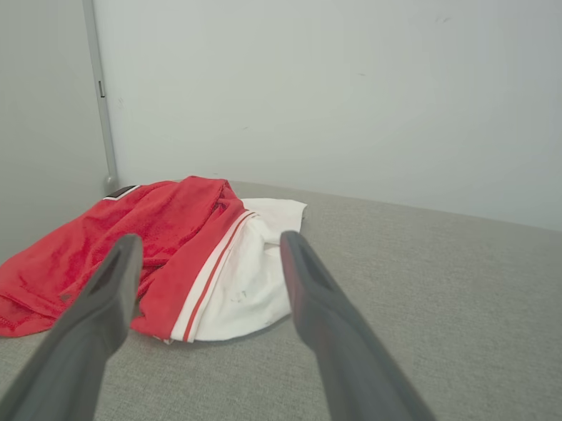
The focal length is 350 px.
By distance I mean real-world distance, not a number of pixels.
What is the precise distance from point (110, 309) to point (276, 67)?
677 mm

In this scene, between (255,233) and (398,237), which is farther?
(398,237)

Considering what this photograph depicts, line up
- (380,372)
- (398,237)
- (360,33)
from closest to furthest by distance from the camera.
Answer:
(380,372)
(398,237)
(360,33)

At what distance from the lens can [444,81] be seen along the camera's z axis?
63.5 centimetres

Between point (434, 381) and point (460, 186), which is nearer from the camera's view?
point (434, 381)

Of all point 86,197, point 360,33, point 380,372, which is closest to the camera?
point 380,372

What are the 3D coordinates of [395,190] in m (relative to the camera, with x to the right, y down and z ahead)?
(0.221, -0.039, 0.727)

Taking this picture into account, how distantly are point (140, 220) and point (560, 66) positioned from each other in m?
0.67

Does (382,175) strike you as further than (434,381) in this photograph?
Yes

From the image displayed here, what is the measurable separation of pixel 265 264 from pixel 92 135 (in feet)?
2.19

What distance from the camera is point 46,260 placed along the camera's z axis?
1.037 ft

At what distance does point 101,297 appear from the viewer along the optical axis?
0.07m

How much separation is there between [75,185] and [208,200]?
0.54 m

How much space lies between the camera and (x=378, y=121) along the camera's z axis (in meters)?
0.68

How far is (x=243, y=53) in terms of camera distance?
2.242ft

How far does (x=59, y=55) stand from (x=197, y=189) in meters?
0.53

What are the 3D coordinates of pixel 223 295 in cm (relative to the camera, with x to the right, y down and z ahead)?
(-4.7, 7.0, 28.2)

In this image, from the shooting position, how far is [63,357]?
60mm

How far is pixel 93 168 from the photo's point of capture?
0.79 meters

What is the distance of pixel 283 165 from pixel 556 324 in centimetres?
53.3

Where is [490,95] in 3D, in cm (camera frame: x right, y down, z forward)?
(34.4, -19.2, 63.0)

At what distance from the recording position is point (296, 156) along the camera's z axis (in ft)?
2.44

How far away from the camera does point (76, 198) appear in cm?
75.1
